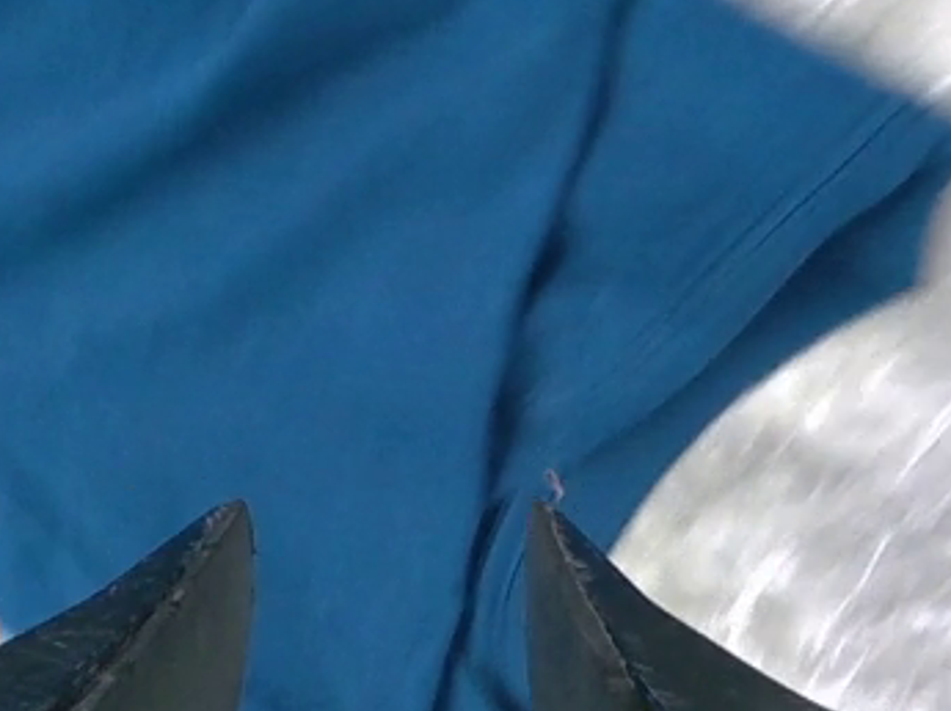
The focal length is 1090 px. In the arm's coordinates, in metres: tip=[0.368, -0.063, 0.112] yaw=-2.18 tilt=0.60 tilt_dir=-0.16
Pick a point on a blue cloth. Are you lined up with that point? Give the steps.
Blue cloth: pixel (230, 147)
Where the gripper would land if it went straight down: (514, 356)
Offset right in the image ≈ -0.063 m
Offset up in the image ≈ 0.040 m
Image right, in the arm's axes = (cos(yaw), sin(yaw)) = (cos(-2.18), sin(-2.18)) = (-0.572, -0.820)
Image up, in the arm's axes = (-sin(yaw), cos(yaw)) = (0.820, -0.572)
Move = offset right * image right + offset up * image up = -0.063 * (-0.572, -0.820) + 0.040 * (0.820, -0.572) = (0.069, 0.029) m
Target = tip + move = (0.368, -0.063) + (0.069, 0.029) = (0.437, -0.034) m
Length of the move = sqrt(0.069^2 + 0.029^2) = 0.075 m
Lined up (within 0.02 m)? 0.075 >= 0.02, so no
